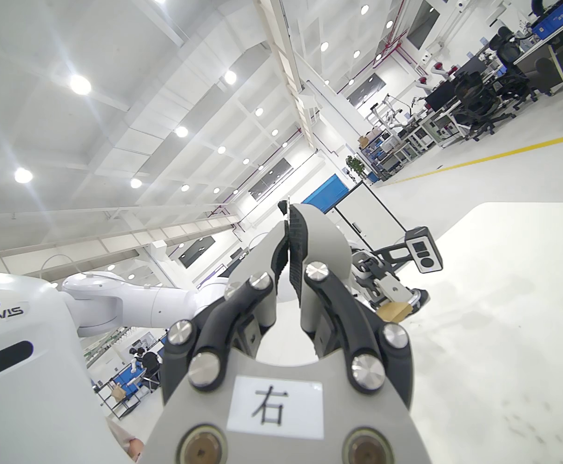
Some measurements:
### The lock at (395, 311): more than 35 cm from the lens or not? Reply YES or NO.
NO

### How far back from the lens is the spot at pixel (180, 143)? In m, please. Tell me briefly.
From the lens, the spot at pixel (180, 143) is about 3.921 m away.

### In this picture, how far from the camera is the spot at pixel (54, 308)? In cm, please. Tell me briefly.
The spot at pixel (54, 308) sits 35.0 cm from the camera.

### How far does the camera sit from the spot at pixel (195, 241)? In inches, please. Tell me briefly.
The spot at pixel (195, 241) sits 234.7 in from the camera.

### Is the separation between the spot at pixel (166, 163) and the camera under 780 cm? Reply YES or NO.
YES

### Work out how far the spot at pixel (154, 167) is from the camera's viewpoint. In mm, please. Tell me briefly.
The spot at pixel (154, 167) appears at a camera distance of 3987 mm.

